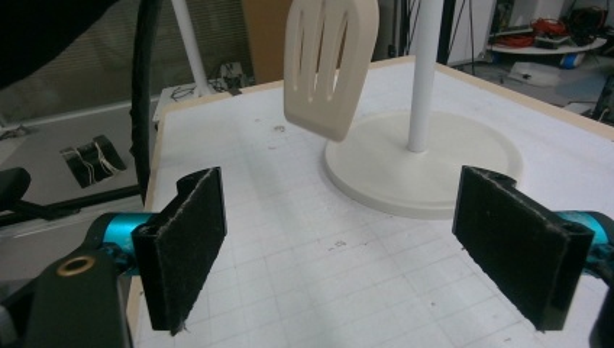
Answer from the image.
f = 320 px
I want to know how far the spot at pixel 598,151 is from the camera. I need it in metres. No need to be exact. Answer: Its depth is about 0.34 m.
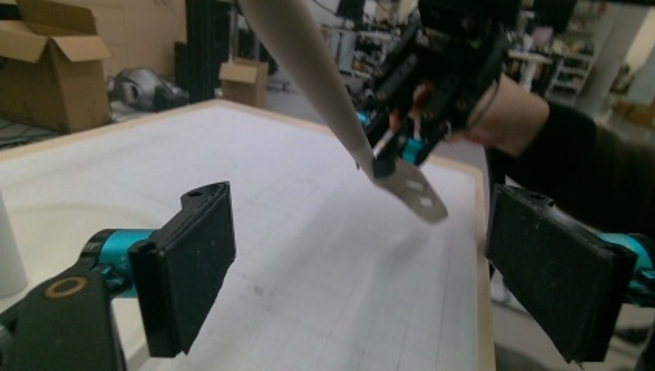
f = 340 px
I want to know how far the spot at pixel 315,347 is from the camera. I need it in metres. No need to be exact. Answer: Its depth is about 0.22 m.
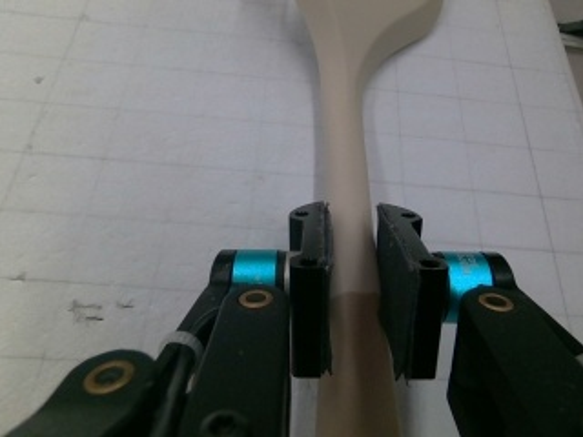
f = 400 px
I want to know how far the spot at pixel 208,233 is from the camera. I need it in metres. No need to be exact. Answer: Its depth is about 0.12 m.
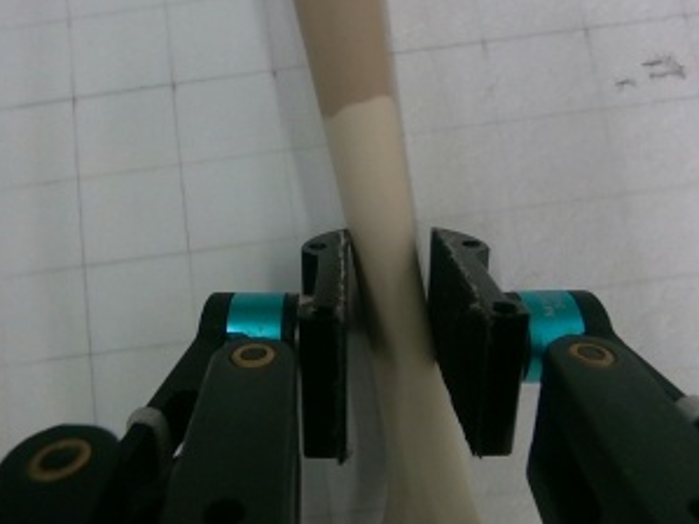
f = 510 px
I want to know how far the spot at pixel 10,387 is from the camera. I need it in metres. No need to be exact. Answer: Its depth is about 0.11 m.
